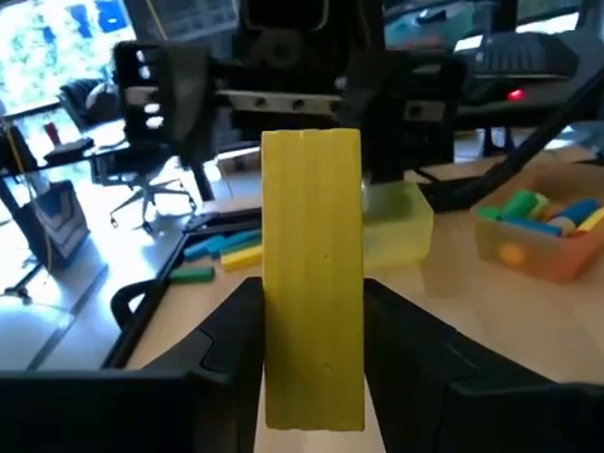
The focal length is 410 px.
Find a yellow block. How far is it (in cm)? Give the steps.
Pixel: (311, 157)
Endpoints: (263, 280), (361, 279)
Apparent size = √((361 - 263)² + (280 - 279)²) = 98 px
Actual size ≈ 2.3 cm
Distance from the camera = focal length × actual size / apparent size = 410 × 2.3 / 98 = 9.6 cm
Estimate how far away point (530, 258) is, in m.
0.477
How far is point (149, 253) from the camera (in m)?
2.716
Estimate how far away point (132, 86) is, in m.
0.226
